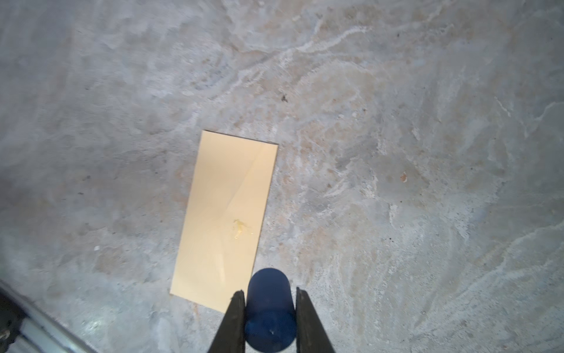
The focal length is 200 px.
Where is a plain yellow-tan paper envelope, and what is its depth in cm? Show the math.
Pixel: (233, 168)
Edge pixels: (186, 215), (260, 230)
Span in the image = sqrt((260 - 186)^2 + (230 - 215)^2) = 76 px
Actual span: about 10.8 cm
Depth = focal length * actual span / span in the image = 200 * 10.8 / 76 = 28.4 cm
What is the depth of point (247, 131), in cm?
27.1
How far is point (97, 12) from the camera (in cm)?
31.7
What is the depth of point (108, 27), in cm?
31.3
